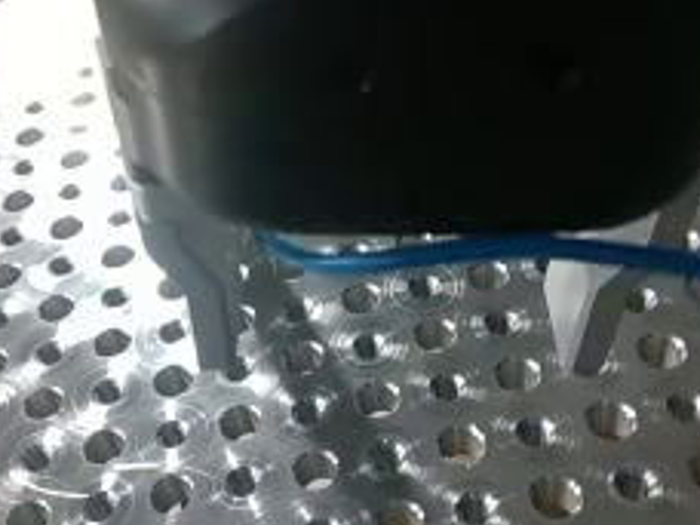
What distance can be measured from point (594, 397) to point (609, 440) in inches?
0.39

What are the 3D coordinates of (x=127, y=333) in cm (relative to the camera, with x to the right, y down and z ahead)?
(-5.0, 1.6, 20.8)

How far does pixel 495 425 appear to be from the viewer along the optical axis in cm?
17.8

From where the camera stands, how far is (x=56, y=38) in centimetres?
30.4

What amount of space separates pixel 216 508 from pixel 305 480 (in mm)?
18

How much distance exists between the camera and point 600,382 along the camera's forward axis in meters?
0.181

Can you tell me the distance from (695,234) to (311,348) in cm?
8.6

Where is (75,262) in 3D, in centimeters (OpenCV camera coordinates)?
(-6.7, 0.0, 22.7)

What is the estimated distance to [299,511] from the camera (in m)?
0.170

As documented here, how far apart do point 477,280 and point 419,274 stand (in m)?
0.013

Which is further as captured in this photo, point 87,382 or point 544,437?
point 87,382

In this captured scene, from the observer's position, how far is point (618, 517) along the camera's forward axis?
6.35 inches

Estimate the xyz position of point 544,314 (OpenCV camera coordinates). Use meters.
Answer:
(0.041, 0.011, 0.195)

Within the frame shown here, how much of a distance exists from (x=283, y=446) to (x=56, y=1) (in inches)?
8.09

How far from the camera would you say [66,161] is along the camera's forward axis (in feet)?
0.842

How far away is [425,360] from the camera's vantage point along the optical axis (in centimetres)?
19.0

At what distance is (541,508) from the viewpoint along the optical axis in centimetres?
16.8

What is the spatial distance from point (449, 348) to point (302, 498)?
0.044 metres

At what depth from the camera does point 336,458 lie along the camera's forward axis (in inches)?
6.96

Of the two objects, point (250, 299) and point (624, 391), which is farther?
point (250, 299)

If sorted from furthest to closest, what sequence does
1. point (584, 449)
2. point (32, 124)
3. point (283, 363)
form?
point (32, 124)
point (283, 363)
point (584, 449)

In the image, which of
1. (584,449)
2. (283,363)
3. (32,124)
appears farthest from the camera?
(32,124)

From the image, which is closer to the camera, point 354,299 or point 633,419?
point 633,419
